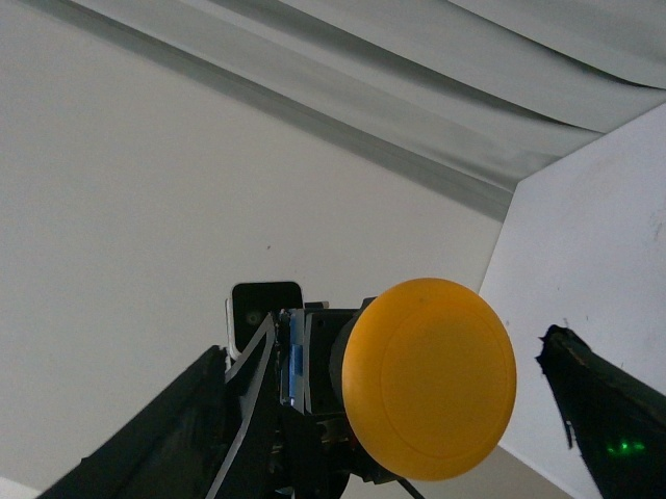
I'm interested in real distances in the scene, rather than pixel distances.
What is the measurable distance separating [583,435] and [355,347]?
5.1cm

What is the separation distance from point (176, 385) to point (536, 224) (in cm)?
74.4

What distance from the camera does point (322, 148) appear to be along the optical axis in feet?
2.721

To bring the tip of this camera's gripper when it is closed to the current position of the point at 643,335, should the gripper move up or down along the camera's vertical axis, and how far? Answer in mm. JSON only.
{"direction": "down", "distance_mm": 60}

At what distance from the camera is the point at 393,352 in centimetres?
8.1

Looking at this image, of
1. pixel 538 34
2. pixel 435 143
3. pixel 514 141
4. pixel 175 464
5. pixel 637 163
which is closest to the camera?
pixel 175 464

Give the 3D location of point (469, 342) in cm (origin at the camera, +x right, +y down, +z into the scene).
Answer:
(2.8, 1.8, 8.4)

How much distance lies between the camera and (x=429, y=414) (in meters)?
0.081

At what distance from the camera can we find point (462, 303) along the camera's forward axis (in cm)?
8.6

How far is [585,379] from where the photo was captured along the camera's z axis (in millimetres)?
83

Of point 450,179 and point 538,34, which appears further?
point 450,179

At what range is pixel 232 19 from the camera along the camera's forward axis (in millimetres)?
607

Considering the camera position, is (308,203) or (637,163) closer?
(637,163)

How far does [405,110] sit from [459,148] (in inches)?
5.69

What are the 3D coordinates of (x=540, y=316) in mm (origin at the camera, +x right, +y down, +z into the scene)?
(302, 91, 601)

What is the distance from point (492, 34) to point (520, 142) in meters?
0.263

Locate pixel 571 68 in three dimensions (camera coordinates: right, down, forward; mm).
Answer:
(285, -224, 491)

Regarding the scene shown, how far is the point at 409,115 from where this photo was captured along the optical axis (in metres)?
0.714

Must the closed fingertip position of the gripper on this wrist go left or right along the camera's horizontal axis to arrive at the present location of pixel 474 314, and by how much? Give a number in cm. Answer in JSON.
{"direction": "right", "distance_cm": 2.1}

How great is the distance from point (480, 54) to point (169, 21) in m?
0.497

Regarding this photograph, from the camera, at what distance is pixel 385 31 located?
1.711 feet

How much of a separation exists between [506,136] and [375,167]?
254mm

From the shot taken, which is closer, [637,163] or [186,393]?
[186,393]

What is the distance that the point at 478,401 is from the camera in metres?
0.083

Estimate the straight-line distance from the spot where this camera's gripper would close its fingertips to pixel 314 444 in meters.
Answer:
0.096

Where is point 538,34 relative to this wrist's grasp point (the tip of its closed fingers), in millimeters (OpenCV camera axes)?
(220, -267, 355)

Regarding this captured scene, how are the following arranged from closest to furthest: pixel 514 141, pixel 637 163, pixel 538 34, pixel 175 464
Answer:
1. pixel 175 464
2. pixel 538 34
3. pixel 637 163
4. pixel 514 141
